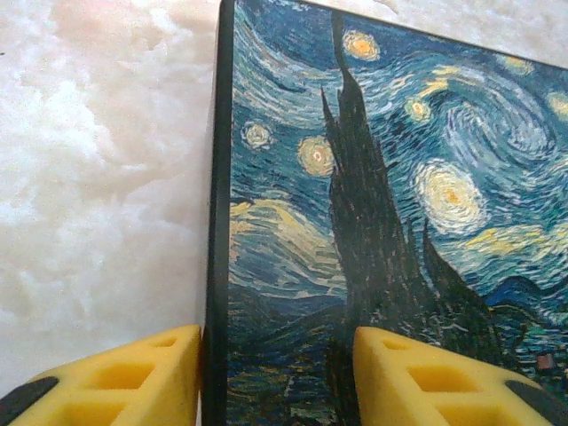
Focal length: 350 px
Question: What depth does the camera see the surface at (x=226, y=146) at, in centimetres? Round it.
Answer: 12 cm

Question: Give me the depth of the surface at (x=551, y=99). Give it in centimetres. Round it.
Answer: 18 cm

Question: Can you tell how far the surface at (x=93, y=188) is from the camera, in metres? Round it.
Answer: 0.19 m

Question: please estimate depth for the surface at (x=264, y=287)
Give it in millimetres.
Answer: 105 mm

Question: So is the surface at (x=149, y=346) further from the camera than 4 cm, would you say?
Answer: Yes

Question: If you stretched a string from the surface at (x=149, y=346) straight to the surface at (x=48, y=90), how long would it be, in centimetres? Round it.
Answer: 20 cm

